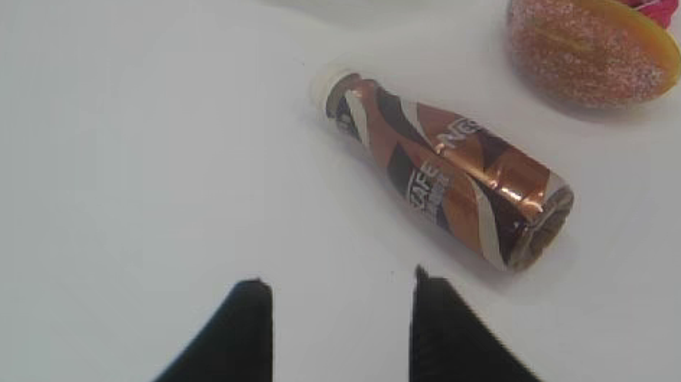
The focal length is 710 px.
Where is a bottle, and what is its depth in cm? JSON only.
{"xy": [450, 169], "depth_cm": 36.5}
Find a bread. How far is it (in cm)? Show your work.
Position in the image: (590, 41)
Edges: (505, 27), (679, 78)
Size in the image = √((679 − 505)² + (78 − 27)²) = 181 px
Real size ≈ 10.9 cm
Distance = focal length × real size ÷ size in the image = 710 × 10.9 ÷ 181 = 42.8 cm
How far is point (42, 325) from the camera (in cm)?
37.7
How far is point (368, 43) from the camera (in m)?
0.50
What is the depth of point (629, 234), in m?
0.40
